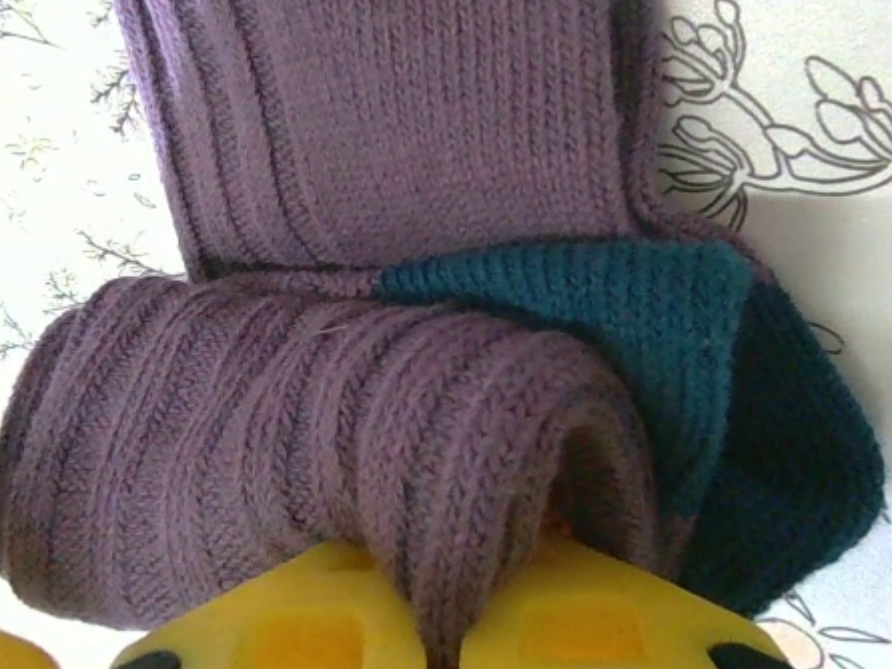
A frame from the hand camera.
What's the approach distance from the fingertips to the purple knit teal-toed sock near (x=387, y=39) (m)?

Approximately 0.018 meters.

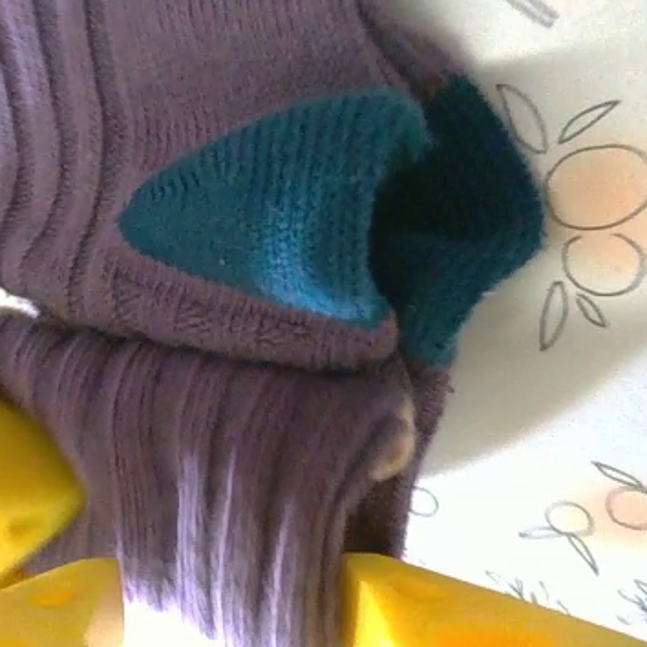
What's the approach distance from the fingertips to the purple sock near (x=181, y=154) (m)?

Approximately 0.040 meters.

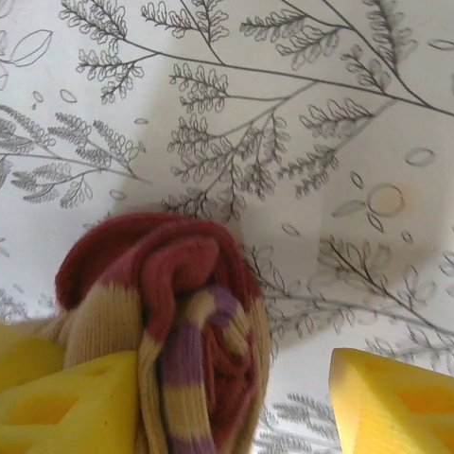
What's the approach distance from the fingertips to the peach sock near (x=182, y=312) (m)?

Approximately 0.005 meters.

